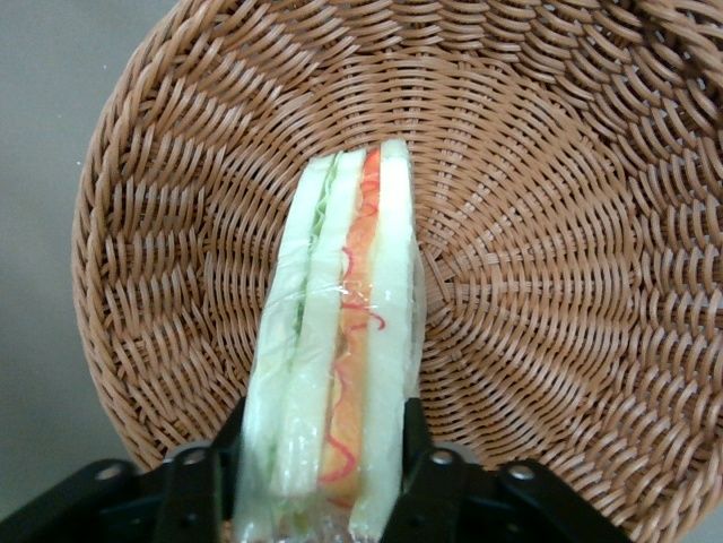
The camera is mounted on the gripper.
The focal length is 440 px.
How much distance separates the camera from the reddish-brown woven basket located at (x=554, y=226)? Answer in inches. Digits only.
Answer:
8.0
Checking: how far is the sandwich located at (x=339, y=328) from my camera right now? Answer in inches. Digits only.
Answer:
5.6
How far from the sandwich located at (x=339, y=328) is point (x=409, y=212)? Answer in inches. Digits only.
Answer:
2.1
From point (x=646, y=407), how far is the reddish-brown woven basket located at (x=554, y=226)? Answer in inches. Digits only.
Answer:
3.6
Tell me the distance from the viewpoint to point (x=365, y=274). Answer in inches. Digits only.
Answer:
5.9
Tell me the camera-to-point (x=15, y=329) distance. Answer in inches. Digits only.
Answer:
10.2
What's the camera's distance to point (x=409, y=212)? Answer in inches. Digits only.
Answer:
6.5
